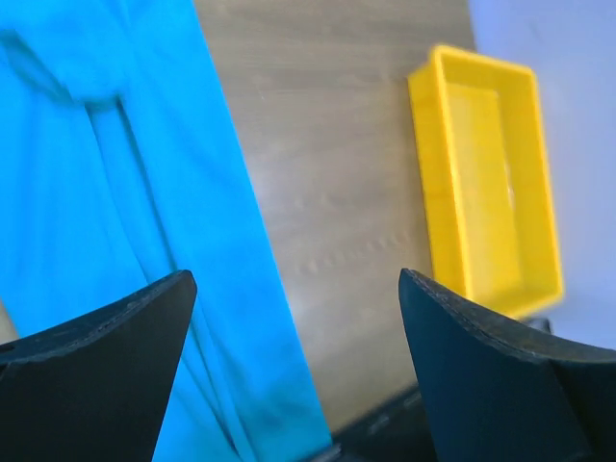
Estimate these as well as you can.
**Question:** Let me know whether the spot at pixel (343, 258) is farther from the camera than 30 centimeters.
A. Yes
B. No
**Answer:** A. Yes

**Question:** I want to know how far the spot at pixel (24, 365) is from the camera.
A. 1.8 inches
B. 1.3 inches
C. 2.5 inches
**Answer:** C. 2.5 inches

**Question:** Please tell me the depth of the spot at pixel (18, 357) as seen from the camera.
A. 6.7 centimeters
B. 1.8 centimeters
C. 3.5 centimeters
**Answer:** A. 6.7 centimeters

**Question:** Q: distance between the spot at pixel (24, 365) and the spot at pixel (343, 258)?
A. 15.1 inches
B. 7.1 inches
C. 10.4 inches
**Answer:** A. 15.1 inches

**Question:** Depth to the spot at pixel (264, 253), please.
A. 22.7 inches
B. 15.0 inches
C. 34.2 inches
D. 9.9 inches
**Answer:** B. 15.0 inches

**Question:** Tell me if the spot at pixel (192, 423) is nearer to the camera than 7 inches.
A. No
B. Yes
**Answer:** A. No

